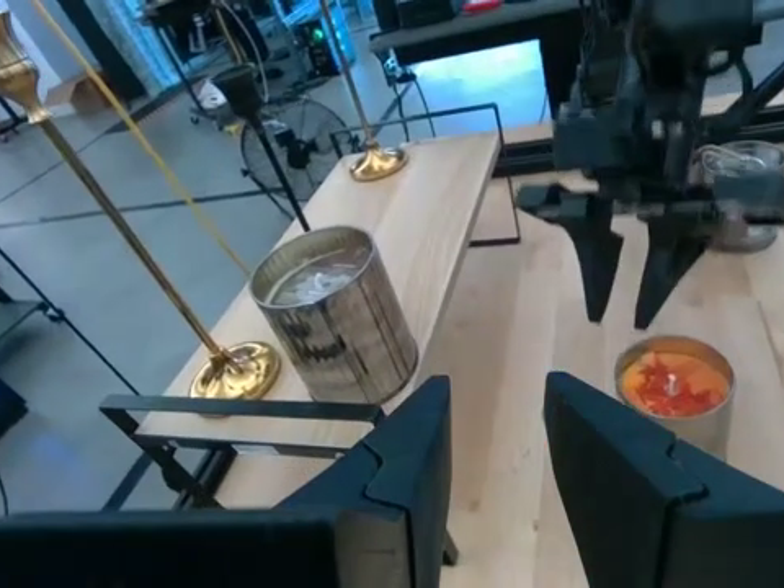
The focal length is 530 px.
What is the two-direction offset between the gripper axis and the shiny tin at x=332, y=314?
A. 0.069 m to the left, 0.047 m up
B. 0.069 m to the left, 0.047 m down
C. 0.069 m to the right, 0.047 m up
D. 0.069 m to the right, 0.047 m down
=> B. 0.069 m to the left, 0.047 m down
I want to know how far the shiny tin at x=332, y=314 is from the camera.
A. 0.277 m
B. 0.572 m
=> A. 0.277 m
